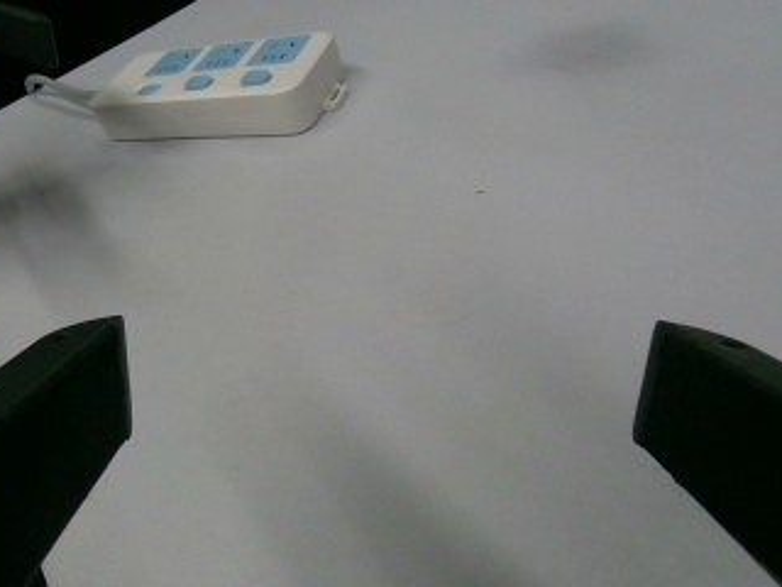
the power strip max extent - 169 millimetres
